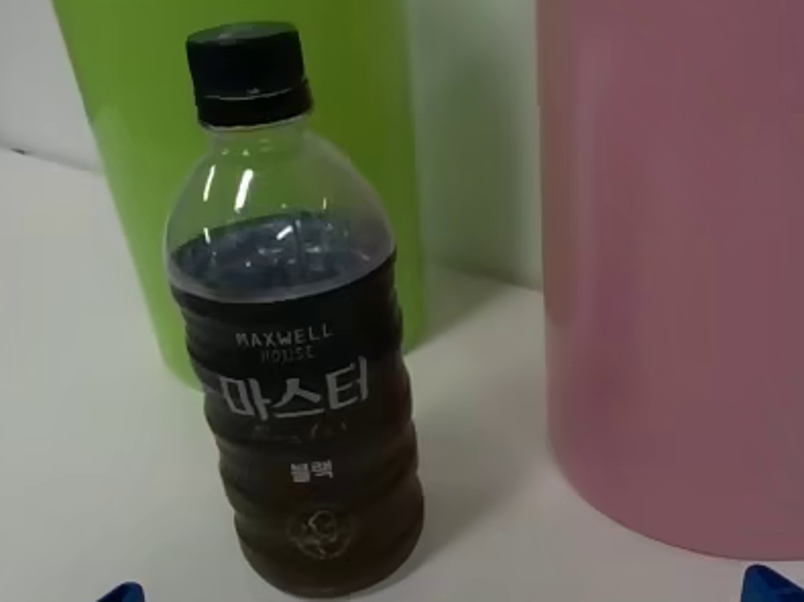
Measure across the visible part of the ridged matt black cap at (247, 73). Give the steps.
Physical size ≈ 2.9 cm
Edges: (194, 83), (302, 63)
Size in the image = sqrt((302 - 194)^2 + (83 - 63)^2) = 110 px
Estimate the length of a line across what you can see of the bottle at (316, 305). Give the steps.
Physical size ≈ 6.2 cm
Edges: (186, 320), (396, 297)
Size in the image = sqrt((396 - 186)^2 + (320 - 297)^2) = 211 px
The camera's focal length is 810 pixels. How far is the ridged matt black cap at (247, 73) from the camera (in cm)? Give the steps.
Distance = focal length * physical size / size in the image = 810 * 2.9 / 110 = 21.4 cm
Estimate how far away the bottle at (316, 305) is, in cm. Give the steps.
Distance = focal length * physical size / size in the image = 810 * 6.2 / 211 = 23.8 cm
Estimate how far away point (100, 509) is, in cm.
32.8
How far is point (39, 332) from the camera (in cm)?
47.0
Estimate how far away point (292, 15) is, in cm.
30.7
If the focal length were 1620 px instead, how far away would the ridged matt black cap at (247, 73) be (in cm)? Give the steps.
Distance = focal length * physical size / size in the image = 1620 * 2.9 / 110 = 42.7 cm
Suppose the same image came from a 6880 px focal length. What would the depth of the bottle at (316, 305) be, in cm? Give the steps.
Distance = focal length * physical size / size in the image = 6880 * 6.2 / 211 = 202.2 cm
